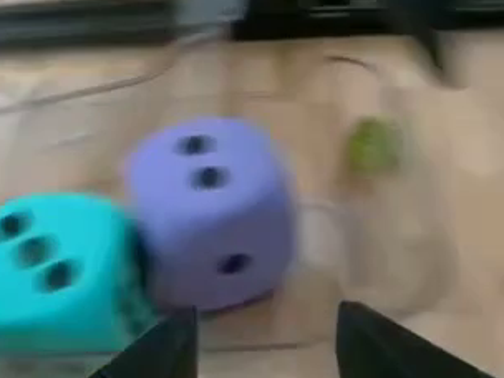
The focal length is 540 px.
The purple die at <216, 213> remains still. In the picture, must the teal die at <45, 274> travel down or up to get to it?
up
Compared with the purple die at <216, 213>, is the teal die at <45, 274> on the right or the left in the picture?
left
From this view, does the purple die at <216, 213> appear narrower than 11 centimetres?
yep
